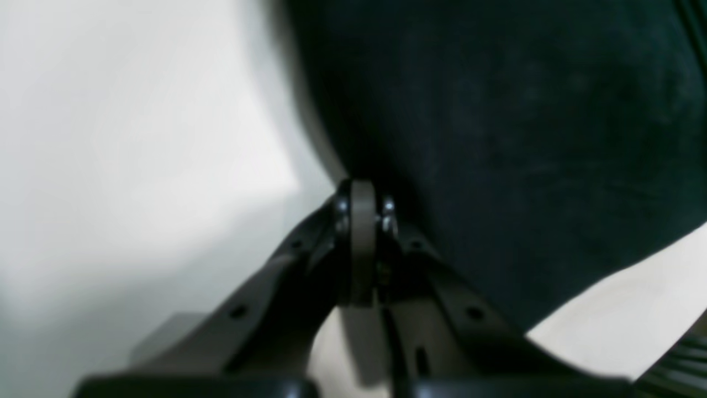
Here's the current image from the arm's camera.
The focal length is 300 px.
What's the depth to point <238, 208>? Tell me briefly.
Answer: I'd estimate 12.0 cm.
Length of the straight line joining point <111, 346> and point <484, 82>? Tell me briefly.
Answer: Close to 18.6 cm.
What's the distance from my viewpoint to point <28, 228>? Tell me briefly.
Answer: Point <28, 228> sits about 10.6 cm away.
What is the depth value of point <484, 82>? Tell me briefly.
Answer: Estimated at 13.4 cm.
what is distance of point <438, 215> to the camera
Tell me briefly.
Answer: Roughly 12.9 cm.
